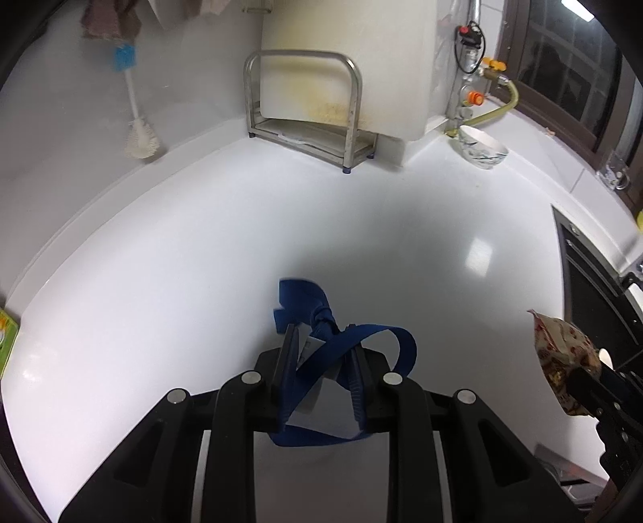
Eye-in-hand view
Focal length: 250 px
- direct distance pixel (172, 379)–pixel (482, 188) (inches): 20.0
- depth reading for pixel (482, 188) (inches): 14.0
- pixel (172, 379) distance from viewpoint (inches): 6.1
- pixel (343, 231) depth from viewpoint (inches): 10.2
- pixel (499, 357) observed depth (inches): 7.1
